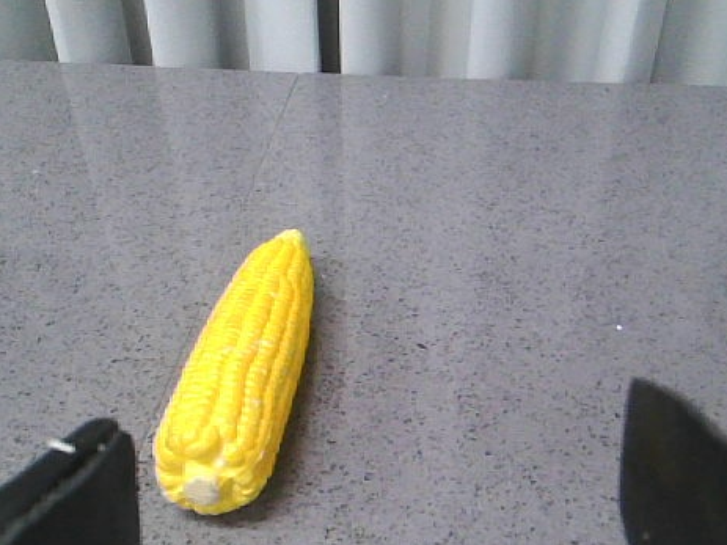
For this photo, is the spot at pixel (x=660, y=80) or the spot at pixel (x=156, y=242) closer to the camera?
Answer:
The spot at pixel (x=156, y=242)
Between the spot at pixel (x=244, y=159) and the spot at pixel (x=338, y=231), which is further from where the shot was taken?
Answer:
The spot at pixel (x=244, y=159)
Is the spot at pixel (x=305, y=465) or the spot at pixel (x=168, y=195) the nearer one?
Answer:
The spot at pixel (x=305, y=465)
please estimate depth for the spot at pixel (x=197, y=335)
Answer:
Roughly 16.1 in
Estimate the true distance between the spot at pixel (x=660, y=80) and the spot at pixel (x=244, y=159).
Answer:
Roughly 15.3 in
